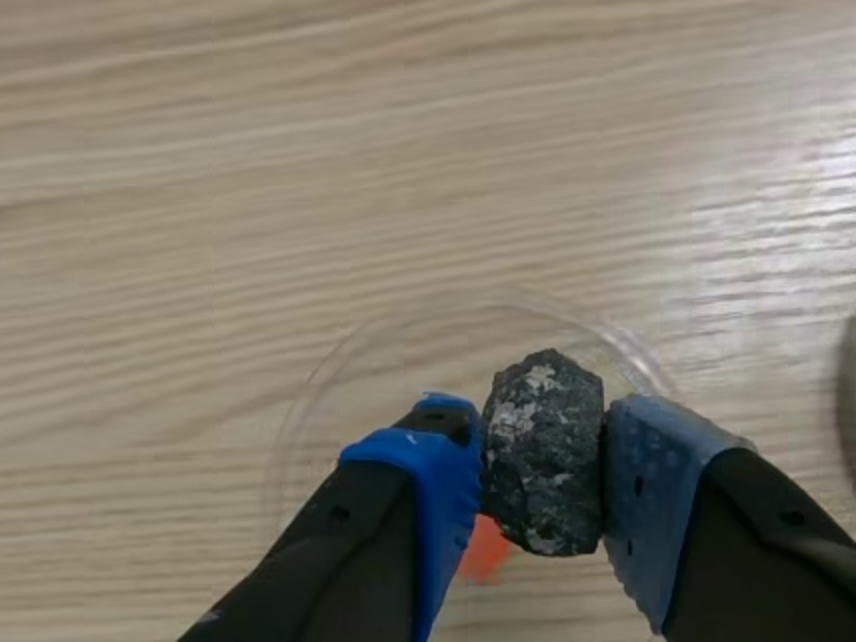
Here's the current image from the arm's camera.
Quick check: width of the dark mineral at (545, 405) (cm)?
Just about 2.0 centimetres.
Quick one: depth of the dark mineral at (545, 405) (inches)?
Maybe 5.4 inches.
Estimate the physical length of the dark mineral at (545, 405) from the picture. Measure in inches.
1.5 inches.
